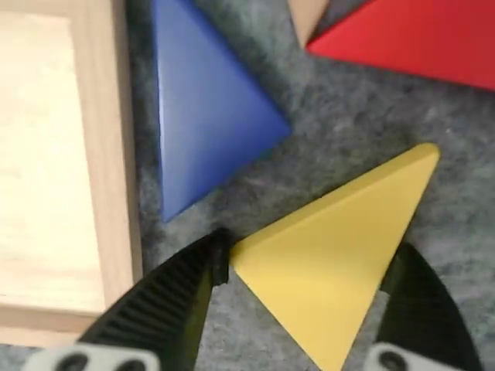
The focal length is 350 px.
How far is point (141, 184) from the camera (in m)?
0.108
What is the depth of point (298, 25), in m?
0.080
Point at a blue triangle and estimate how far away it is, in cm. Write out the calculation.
Location: (219, 120)
Endpoints: (159, 110), (274, 105)
Size in pixels = √((274 − 159)² + (110 − 105)²) = 115 px
Real size ≈ 2.9 cm
Distance = focal length × real size ÷ size in pixels = 350 × 2.9 ÷ 115 = 8.8 cm
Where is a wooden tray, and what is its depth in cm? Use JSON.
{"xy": [71, 250], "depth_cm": 11.9}
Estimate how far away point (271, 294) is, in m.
0.117
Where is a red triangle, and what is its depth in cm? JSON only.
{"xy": [438, 39], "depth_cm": 7.7}
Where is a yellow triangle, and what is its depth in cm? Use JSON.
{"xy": [315, 266], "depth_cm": 11.1}
